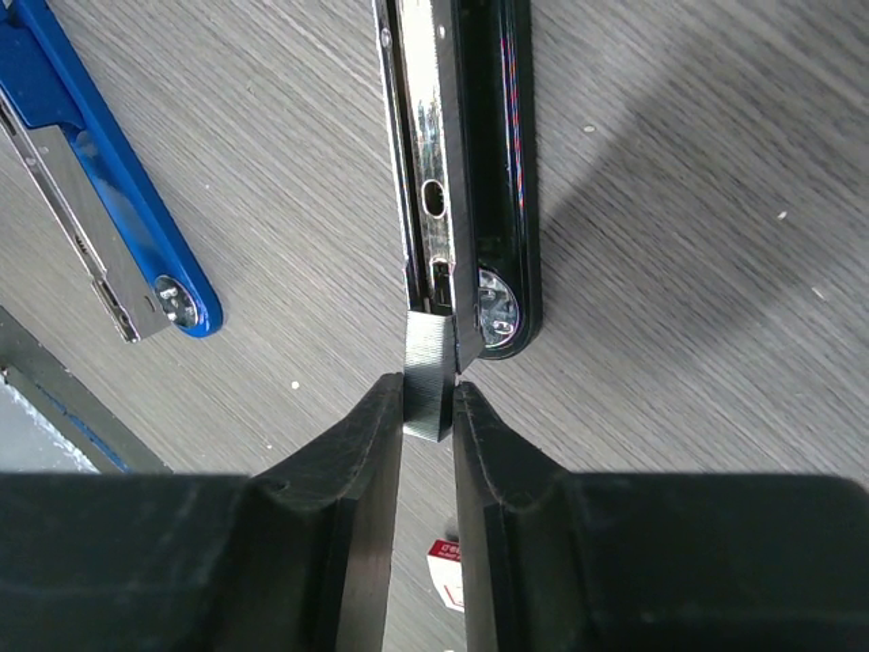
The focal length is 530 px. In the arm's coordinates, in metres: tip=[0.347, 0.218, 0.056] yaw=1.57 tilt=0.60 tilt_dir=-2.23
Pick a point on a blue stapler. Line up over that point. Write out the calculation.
Blue stapler: pixel (95, 190)
Spot straight below the gripper: (426, 389)
Offset right in the picture ≈ -0.174 m
Offset up in the picture ≈ 0.027 m
Picture right, in the arm's axes = (cos(yaw), sin(yaw)) = (cos(1.57), sin(1.57)) = (0.001, 1.000)
Picture up, in the arm's axes = (-sin(yaw), cos(yaw)) = (-1.000, 0.001)
Move = offset right × picture right + offset up × picture up = -0.174 × (0.001, 1.000) + 0.027 × (-1.000, 0.001) = (-0.027, -0.174) m
Target = tip + move = (0.347, 0.218) + (-0.027, -0.174) = (0.320, 0.044) m
Distance to move = √((-0.027)² + (-0.174)²) = 0.176 m
Already lined up (within 0.02 m)? 0.176 ≥ 0.02, so no
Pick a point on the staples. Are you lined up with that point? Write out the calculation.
Staples: pixel (431, 374)
Spot straight below the gripper: (426, 389)
Offset right in the picture ≈ 0.005 m
Offset up in the picture ≈ 0.010 m
Picture right, in the arm's axes = (cos(yaw), sin(yaw)) = (cos(1.57), sin(1.57)) = (0.001, 1.000)
Picture up, in the arm's axes = (-sin(yaw), cos(yaw)) = (-1.000, 0.001)
Move = offset right × picture right + offset up × picture up = 0.005 × (0.001, 1.000) + 0.010 × (-1.000, 0.001) = (-0.010, 0.005) m
Target = tip + move = (0.347, 0.218) + (-0.010, 0.005) = (0.337, 0.223) m
Distance to move = √((-0.010)² + 0.005²) = 0.011 m
Lined up (within 0.02 m)? 0.011 < 0.02, so yes
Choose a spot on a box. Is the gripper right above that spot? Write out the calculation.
Box: pixel (447, 552)
Spot straight below the gripper: (426, 389)
Offset right in the picture ≈ -0.009 m (measured in the arm's xy plane; from this camera angle, the point appears right of the landing spot)
Offset up in the picture ≈ -0.119 m
Picture right, in the arm's axes = (cos(yaw), sin(yaw)) = (cos(1.57), sin(1.57)) = (0.001, 1.000)
Picture up, in the arm's axes = (-sin(yaw), cos(yaw)) = (-1.000, 0.001)
Move = offset right × picture right + offset up × picture up = -0.009 × (0.001, 1.000) + (-0.119) × (-1.000, 0.001) = (0.119, -0.009) m
Target = tip + move = (0.347, 0.218) + (0.119, -0.009) = (0.466, 0.209) m
Distance to move = √(0.119² + (-0.009)²) = 0.119 m
Lined up (within 0.02 m)? 0.119 ≥ 0.02, so no
